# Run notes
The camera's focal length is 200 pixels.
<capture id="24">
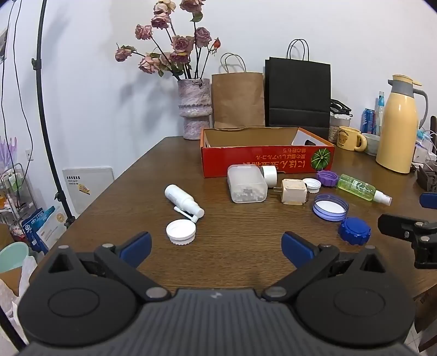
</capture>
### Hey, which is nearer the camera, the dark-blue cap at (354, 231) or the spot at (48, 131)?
The dark-blue cap at (354, 231) sits closer.

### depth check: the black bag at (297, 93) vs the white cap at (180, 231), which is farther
My answer is the black bag.

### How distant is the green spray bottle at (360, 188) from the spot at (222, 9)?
Roughly 851 mm.

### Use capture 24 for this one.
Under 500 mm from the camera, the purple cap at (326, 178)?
Yes.

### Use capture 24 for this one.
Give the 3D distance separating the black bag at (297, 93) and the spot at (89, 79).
Estimated: 996 mm.

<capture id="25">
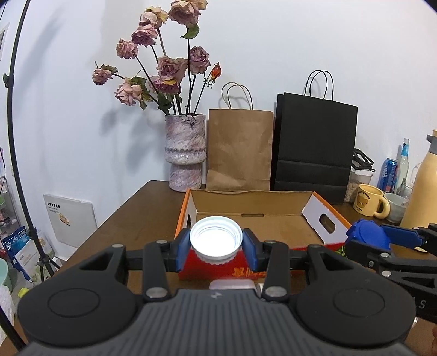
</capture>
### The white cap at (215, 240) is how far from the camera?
144 mm, roughly.

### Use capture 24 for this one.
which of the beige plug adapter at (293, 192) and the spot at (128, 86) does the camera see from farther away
The spot at (128, 86), it's more distant.

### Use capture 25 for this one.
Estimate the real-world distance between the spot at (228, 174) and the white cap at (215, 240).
Straight line: 525 mm.

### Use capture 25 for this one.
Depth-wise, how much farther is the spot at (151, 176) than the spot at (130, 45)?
The spot at (151, 176) is 326 mm farther back.

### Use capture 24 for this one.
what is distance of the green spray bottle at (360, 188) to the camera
The green spray bottle at (360, 188) sits about 344 mm away.

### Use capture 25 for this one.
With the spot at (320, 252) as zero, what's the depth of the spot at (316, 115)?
Depth difference is 442 mm.

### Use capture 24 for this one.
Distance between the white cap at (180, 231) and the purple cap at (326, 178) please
Around 323 mm, point to point.

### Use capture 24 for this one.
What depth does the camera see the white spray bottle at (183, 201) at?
Close to 328 mm.

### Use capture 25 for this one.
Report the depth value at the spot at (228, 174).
Approximately 663 mm.

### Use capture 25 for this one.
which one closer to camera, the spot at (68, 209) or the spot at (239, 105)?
The nearer one is the spot at (239, 105).

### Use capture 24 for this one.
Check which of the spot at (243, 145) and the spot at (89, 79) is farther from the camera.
The spot at (89, 79).

